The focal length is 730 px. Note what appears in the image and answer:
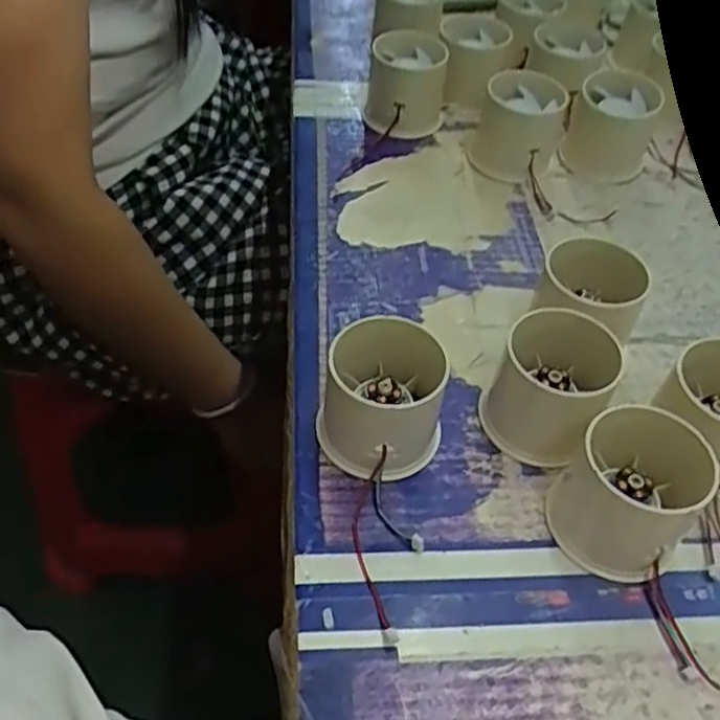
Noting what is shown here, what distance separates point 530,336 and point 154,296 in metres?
0.338

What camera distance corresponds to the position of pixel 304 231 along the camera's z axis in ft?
1.412

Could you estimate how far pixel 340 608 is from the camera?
0.284 meters

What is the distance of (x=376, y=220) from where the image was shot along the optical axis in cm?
44.0

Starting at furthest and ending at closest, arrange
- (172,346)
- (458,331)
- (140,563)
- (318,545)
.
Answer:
1. (140,563)
2. (172,346)
3. (458,331)
4. (318,545)

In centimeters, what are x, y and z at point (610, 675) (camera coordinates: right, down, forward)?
(9.4, 11.9, 27.5)

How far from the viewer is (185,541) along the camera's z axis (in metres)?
0.920

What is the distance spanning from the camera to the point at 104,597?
995mm

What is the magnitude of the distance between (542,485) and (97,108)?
411mm

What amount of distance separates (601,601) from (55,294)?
0.458 m

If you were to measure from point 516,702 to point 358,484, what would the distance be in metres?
0.106

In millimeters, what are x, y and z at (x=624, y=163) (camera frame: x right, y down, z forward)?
(176, -130, 485)

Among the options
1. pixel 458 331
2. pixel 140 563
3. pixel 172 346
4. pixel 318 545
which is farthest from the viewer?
pixel 140 563

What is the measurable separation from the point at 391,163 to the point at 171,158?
0.632 feet

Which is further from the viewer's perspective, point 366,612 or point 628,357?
point 628,357

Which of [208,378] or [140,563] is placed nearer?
[208,378]

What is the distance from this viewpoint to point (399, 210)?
0.448 m

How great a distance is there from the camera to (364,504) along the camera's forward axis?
31.3 centimetres

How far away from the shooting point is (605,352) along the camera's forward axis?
0.346 metres

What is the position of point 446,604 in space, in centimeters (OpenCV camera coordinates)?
(3.4, 9.6, 28.8)

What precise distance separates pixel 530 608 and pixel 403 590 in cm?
5.1

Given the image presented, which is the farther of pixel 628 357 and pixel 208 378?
pixel 208 378

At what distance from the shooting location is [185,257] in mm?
565
